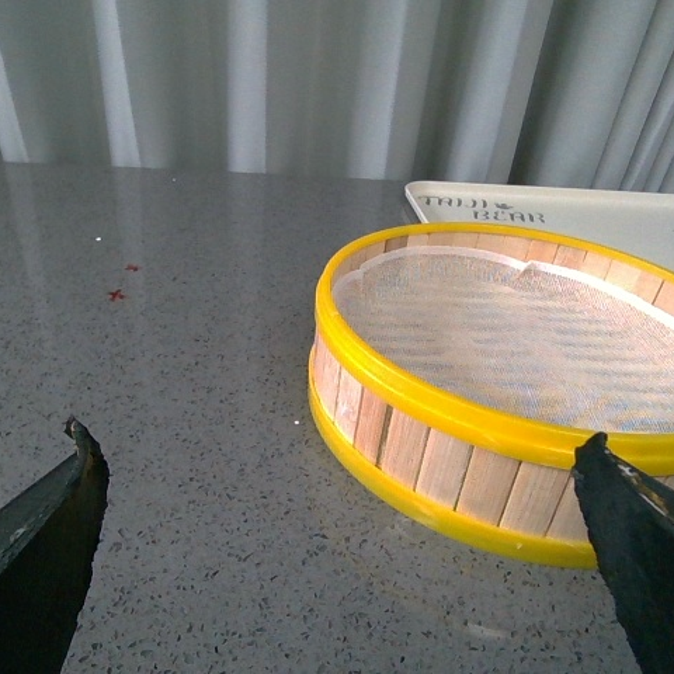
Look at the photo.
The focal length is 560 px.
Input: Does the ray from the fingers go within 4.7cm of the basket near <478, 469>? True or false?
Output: False.
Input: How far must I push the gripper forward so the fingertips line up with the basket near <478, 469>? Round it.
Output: 9cm.
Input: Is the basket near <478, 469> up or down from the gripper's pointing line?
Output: Down.
